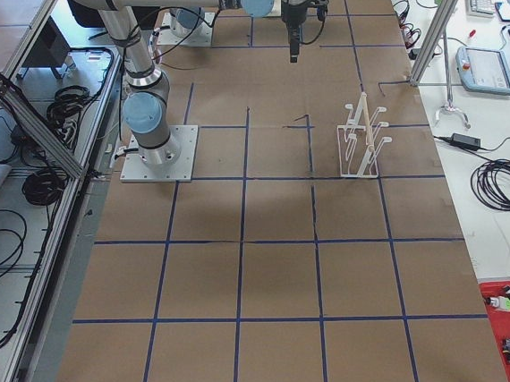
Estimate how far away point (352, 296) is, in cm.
97.5
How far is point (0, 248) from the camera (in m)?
1.753
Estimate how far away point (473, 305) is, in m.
0.956
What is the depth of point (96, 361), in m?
0.891
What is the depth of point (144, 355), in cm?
90.1
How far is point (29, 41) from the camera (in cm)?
157.0
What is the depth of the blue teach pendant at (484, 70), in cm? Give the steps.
Real size ≈ 22.6 cm
Opposite edges: (459, 70), (509, 70)
Size in pixels = 509 − 459 = 50 px
Focal length ≈ 330 px
Depth = focal length × real size ÷ size in pixels = 330 × 22.6 ÷ 50 = 149.2 cm
